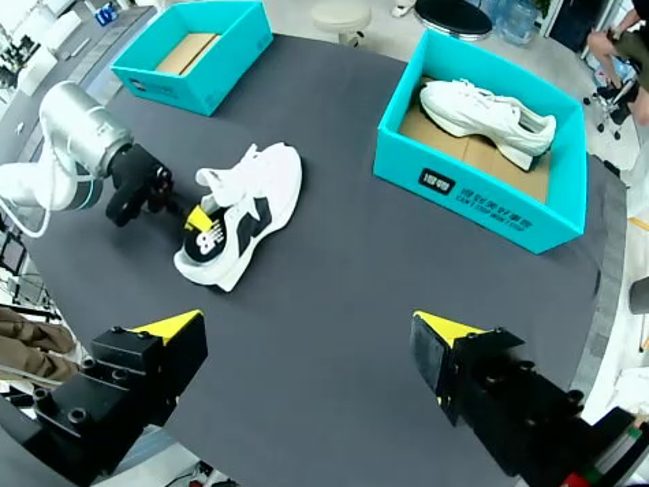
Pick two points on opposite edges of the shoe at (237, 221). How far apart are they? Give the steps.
Actual span ≈ 25.3 cm
Edges: (220, 289), (257, 149)
Apparent span = √((257 − 220)² + (289 − 149)²) = 145 px
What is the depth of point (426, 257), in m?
0.46
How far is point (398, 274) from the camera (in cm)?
45.5
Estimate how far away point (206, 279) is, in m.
0.42
